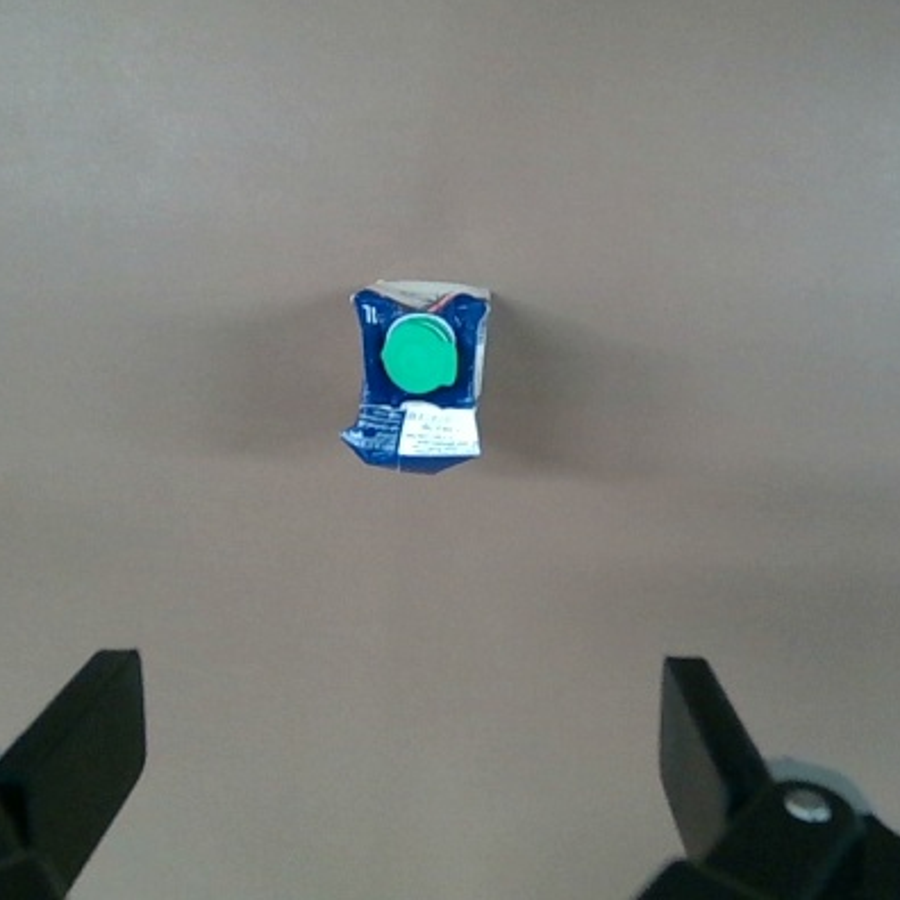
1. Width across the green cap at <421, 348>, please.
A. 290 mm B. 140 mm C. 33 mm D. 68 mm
C.
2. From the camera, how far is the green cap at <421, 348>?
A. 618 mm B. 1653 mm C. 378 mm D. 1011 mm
C.
